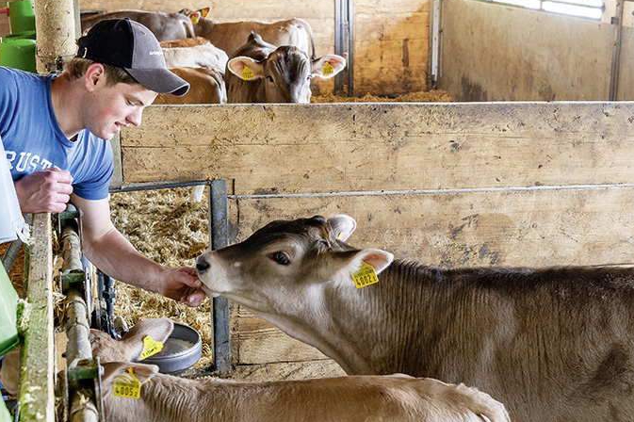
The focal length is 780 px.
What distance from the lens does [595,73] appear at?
341 inches

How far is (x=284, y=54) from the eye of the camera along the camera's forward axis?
804 cm

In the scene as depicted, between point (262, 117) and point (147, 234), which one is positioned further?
point (147, 234)

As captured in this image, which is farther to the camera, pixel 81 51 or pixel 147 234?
pixel 147 234

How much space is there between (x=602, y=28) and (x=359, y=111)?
18.6 ft

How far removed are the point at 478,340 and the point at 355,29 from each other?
9.91 meters

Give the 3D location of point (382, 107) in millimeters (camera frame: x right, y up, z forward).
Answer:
(328, 513, 3851)

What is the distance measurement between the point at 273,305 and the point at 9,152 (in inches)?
48.3

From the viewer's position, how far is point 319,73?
8.40 meters

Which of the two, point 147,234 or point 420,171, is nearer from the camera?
point 420,171

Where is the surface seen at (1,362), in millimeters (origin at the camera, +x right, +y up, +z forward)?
(-891, -427, 2198)

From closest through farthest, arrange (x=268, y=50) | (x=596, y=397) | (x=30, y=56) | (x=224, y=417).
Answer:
(x=224, y=417) → (x=596, y=397) → (x=30, y=56) → (x=268, y=50)

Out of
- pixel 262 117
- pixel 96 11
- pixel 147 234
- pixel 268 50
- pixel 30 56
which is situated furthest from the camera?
pixel 96 11

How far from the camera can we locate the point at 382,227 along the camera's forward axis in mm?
4002

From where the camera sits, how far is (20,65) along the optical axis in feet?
16.7

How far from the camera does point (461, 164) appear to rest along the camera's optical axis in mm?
3963

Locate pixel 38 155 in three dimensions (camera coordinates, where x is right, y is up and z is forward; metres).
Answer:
(-0.98, 0.19, 2.72)

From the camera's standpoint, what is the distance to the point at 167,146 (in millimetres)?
3699

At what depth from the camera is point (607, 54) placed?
834cm

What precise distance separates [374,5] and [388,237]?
914 centimetres

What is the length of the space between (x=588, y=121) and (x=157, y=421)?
104 inches

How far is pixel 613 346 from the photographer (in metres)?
3.10

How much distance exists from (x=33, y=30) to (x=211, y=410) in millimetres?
4794
